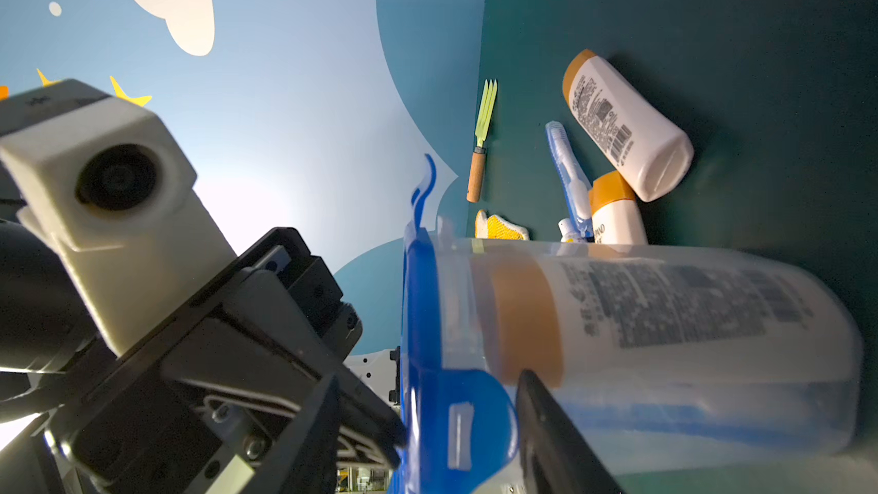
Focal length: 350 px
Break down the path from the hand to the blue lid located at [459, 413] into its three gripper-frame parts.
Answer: Right: 1.0 cm, then down: 0.1 cm, then back: 0.4 cm.
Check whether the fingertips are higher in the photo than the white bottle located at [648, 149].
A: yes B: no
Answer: B
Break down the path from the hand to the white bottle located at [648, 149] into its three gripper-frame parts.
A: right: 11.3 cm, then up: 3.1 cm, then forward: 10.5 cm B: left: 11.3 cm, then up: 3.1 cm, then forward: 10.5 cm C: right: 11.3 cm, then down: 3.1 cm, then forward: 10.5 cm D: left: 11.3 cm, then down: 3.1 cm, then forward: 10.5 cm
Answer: A
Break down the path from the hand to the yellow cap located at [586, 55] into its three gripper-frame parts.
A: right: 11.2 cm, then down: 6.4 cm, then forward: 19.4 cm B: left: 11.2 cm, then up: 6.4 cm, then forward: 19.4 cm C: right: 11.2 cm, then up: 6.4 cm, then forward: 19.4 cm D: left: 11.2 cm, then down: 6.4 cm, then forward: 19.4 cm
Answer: C
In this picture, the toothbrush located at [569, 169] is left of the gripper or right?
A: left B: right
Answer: B
